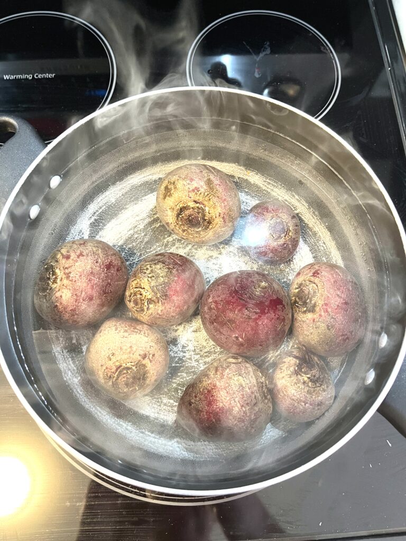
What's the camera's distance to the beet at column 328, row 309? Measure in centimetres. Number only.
46.4
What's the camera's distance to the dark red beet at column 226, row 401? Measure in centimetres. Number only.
44.5
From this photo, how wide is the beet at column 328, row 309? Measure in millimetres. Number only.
70
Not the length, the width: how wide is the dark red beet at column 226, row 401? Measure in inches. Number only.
2.8
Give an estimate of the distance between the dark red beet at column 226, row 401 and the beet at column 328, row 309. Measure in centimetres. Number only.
9.9
